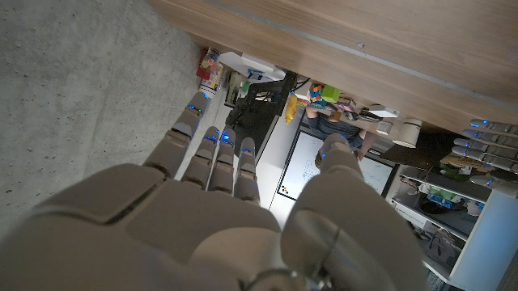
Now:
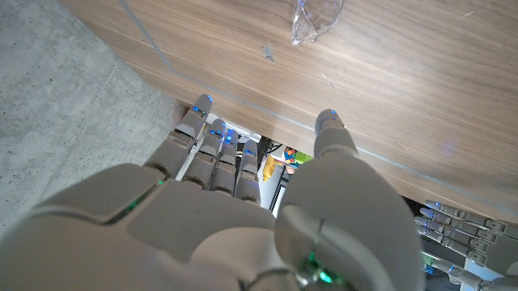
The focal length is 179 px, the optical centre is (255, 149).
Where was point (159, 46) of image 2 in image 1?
out of view
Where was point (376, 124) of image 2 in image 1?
[438, 27]
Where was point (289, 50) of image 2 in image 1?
out of view
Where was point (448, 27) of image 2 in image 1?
out of view
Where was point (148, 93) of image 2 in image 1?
[164, 31]
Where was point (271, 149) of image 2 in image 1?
[296, 86]
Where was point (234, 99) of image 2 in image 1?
[262, 22]
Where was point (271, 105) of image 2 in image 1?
[306, 23]
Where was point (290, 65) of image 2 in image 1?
out of view
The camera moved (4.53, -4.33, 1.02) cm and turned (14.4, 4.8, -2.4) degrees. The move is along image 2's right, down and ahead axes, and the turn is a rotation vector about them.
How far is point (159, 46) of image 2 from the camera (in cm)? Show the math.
Match in image 1: out of view, so can't triangulate
Depth ≈ 39.6 cm
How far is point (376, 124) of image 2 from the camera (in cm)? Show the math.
Match in image 1: (438, 27)
Lens distortion: small, but non-square pixels can throw off triangulation
Depth ≈ 32.7 cm
